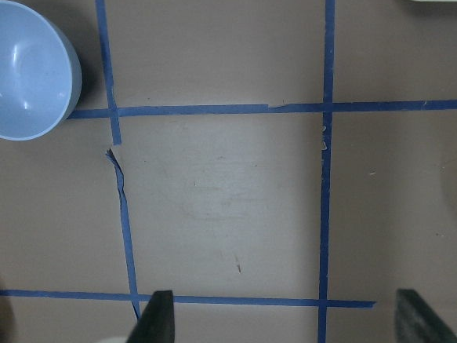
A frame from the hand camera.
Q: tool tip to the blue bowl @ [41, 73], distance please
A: roughly 382 mm
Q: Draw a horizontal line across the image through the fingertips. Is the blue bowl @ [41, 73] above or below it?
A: above
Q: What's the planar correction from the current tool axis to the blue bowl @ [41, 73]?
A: left by 249 mm, up by 135 mm
